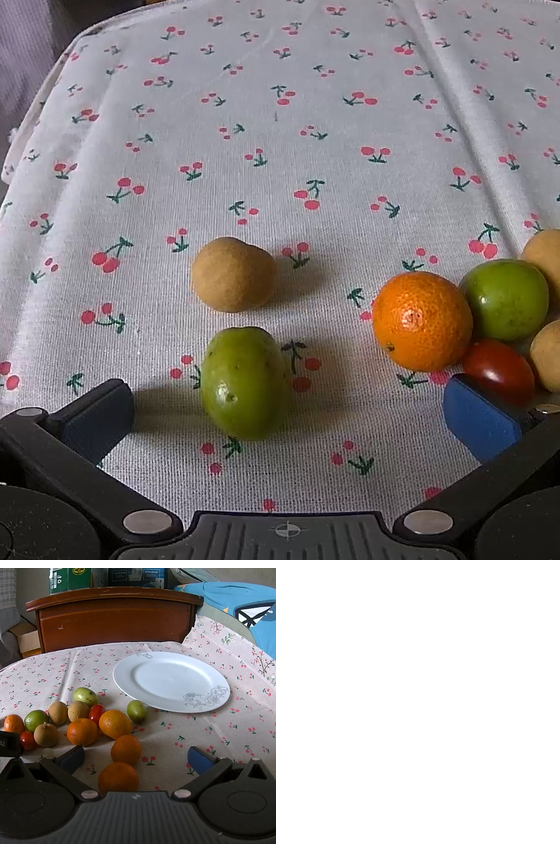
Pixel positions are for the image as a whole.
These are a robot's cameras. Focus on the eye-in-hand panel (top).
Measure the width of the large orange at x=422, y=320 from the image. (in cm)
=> That'd be about 3.2 cm.
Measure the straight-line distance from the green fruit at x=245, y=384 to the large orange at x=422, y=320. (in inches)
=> Estimated: 2.2 in.
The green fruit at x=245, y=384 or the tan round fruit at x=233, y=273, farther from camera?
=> The tan round fruit is further.
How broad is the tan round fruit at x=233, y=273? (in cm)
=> I'd estimate 3.0 cm.
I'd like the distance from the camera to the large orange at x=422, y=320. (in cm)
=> The depth is 13.9 cm.
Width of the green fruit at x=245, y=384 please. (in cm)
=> Something like 2.7 cm.
